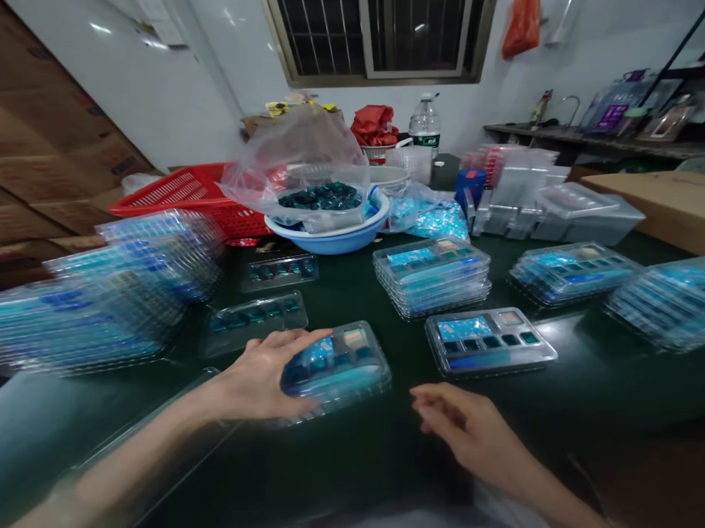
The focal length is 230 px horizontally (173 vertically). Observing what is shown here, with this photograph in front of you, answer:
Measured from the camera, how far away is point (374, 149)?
114.5 centimetres

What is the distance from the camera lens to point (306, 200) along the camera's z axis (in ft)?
1.69

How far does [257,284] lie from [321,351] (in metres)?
0.30

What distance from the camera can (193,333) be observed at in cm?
46.1

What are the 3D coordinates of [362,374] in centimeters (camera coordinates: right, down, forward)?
(1.3, 17.2, 27.8)

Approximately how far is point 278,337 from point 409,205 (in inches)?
18.79

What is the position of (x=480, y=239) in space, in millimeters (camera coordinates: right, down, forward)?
(348, -89, 581)

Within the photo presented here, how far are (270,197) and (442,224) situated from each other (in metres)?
0.38

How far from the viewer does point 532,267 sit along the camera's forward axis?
0.35 metres

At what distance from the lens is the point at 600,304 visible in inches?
12.45

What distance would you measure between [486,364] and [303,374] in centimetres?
22.5

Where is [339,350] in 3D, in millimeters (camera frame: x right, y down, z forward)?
(-15, 156, 328)

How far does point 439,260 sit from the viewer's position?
32.9 centimetres

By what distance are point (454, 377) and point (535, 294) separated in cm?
22.9

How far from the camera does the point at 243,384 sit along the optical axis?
242mm

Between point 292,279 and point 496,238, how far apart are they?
1.750ft

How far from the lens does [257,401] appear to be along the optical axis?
0.775 ft

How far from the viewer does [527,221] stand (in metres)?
0.46
